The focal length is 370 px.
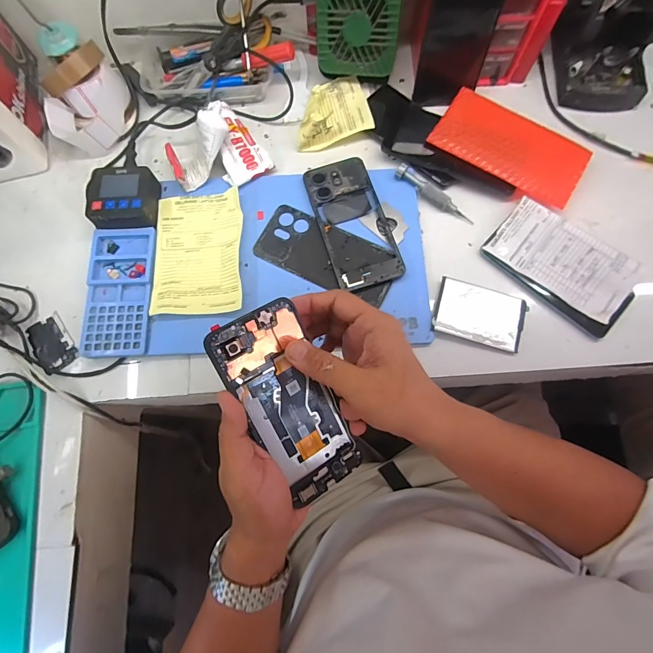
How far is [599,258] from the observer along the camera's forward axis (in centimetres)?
41.1

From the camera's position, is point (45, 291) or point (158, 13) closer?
point (45, 291)

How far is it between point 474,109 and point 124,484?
63.4cm

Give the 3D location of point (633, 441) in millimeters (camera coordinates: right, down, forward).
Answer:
(514, 193, 625)

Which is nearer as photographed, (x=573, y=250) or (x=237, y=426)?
(x=237, y=426)

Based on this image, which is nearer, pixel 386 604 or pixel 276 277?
pixel 386 604

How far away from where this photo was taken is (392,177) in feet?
1.495

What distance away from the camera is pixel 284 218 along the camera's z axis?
44.7cm

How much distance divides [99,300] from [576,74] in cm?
66.2

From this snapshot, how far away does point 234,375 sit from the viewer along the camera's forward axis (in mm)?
275

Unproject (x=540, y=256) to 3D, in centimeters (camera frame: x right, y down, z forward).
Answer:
(24.0, -7.8, 41.9)

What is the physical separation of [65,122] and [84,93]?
4.6cm

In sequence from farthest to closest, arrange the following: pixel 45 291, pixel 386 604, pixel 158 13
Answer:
pixel 158 13 > pixel 45 291 > pixel 386 604

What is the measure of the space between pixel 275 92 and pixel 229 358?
0.410 metres

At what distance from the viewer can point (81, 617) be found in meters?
0.369

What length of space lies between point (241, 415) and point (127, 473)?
29.8 cm

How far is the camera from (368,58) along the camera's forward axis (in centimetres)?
46.4

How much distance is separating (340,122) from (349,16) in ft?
0.358

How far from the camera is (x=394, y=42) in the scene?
44.3 cm

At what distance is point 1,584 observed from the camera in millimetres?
354

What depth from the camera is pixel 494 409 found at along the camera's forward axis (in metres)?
0.593

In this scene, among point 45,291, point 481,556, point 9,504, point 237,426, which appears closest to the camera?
point 237,426

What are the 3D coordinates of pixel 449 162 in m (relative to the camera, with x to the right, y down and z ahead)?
(0.148, -0.197, 0.449)
